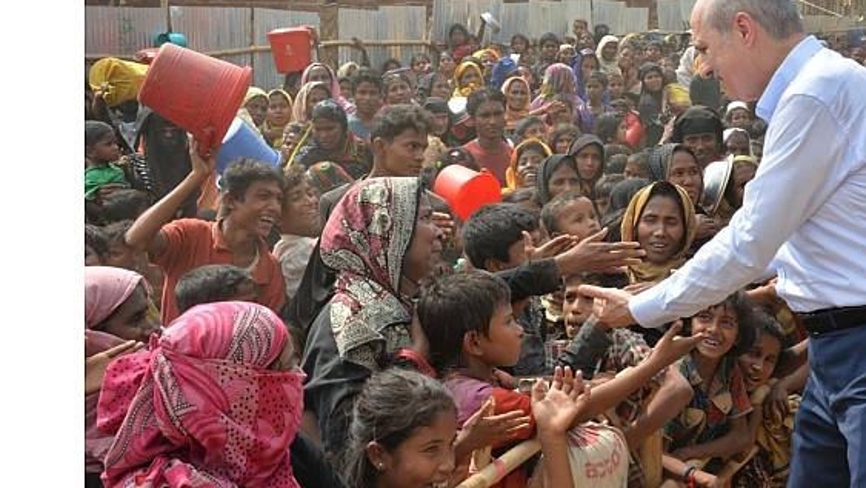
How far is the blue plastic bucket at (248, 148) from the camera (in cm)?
562.9
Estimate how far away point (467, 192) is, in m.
5.357
